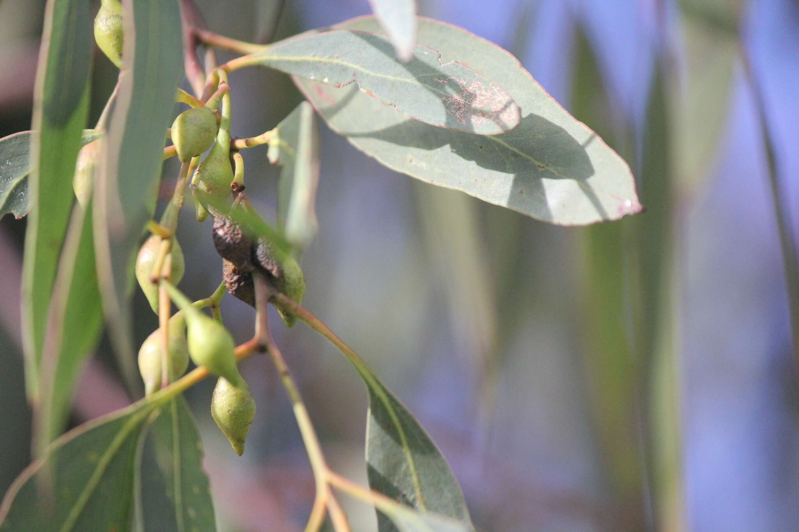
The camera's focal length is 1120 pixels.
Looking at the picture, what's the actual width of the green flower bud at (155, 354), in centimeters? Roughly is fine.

1

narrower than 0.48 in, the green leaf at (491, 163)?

nope

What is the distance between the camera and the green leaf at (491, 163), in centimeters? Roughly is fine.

24

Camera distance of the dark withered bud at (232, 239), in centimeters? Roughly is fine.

21

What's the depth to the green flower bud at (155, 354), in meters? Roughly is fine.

0.21

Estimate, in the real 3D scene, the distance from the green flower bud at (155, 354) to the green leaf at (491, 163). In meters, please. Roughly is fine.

0.08

